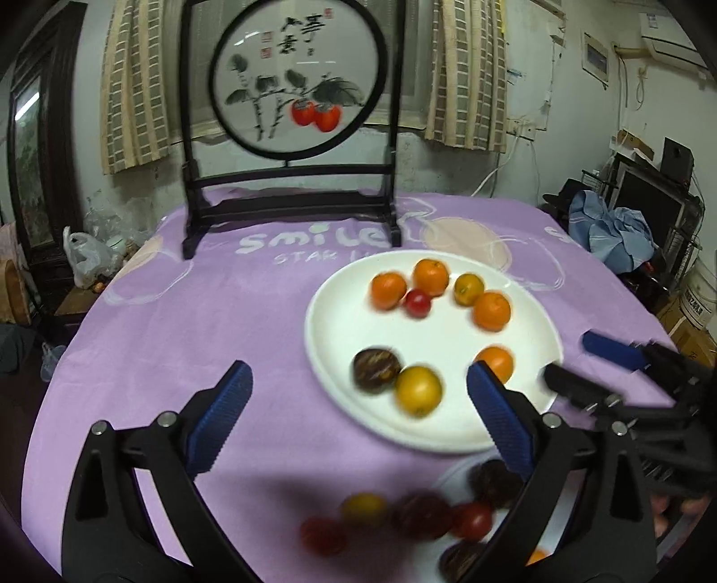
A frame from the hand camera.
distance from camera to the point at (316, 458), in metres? Its depth is about 0.171 m.
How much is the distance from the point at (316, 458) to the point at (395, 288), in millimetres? Just about 180 mm.
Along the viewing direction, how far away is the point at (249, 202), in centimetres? Somewhere near 42.9 cm.
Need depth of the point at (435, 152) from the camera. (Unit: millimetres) The depth is 998 mm.
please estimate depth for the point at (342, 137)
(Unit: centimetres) Somewhere near 36.0 cm.
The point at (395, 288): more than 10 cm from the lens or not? Yes.
